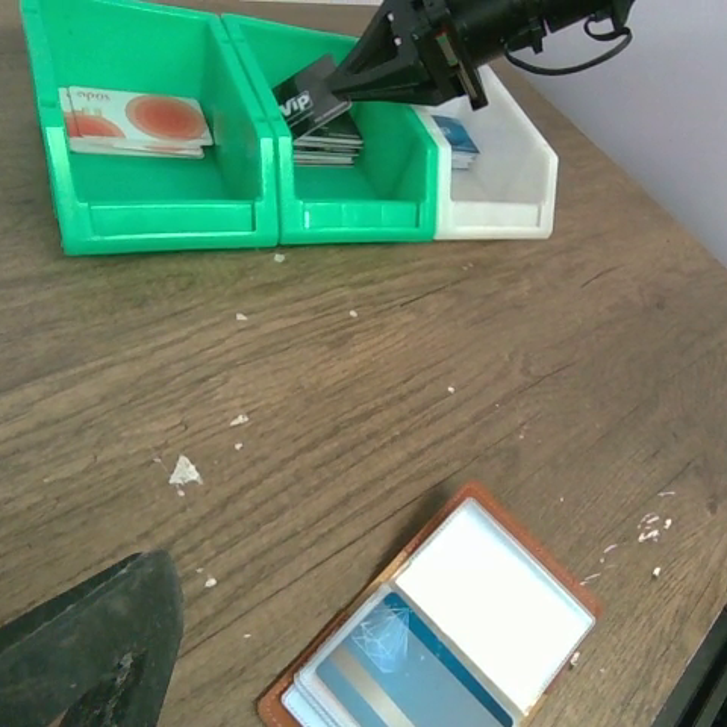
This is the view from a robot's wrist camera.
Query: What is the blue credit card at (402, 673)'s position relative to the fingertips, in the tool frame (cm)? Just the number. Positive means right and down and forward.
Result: [-2.4, 17.5, 12.0]
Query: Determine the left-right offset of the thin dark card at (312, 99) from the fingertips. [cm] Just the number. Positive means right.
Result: -10.5
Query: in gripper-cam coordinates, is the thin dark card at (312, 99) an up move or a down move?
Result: up
